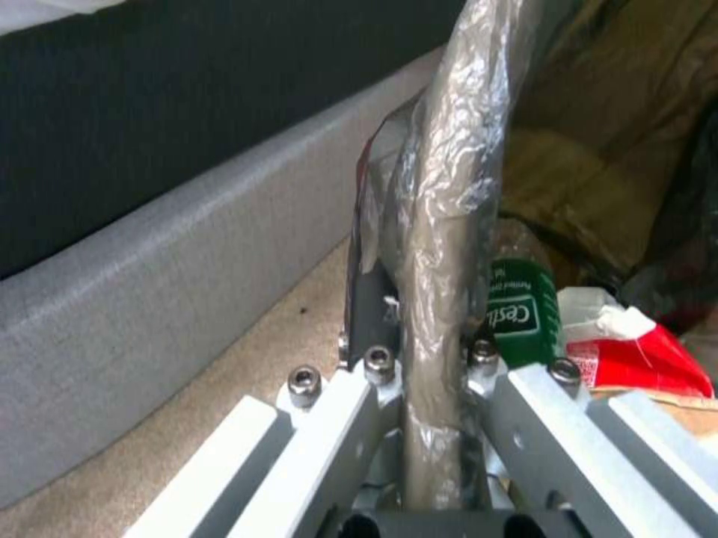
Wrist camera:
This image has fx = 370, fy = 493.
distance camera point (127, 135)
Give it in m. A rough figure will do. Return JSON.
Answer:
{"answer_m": 0.30}
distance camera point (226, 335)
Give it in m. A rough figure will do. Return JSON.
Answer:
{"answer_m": 0.46}
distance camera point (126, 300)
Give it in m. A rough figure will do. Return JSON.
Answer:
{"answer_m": 0.34}
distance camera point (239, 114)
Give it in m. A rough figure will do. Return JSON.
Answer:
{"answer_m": 0.35}
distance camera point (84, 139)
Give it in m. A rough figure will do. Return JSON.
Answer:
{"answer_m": 0.28}
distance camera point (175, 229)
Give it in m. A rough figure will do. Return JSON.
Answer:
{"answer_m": 0.35}
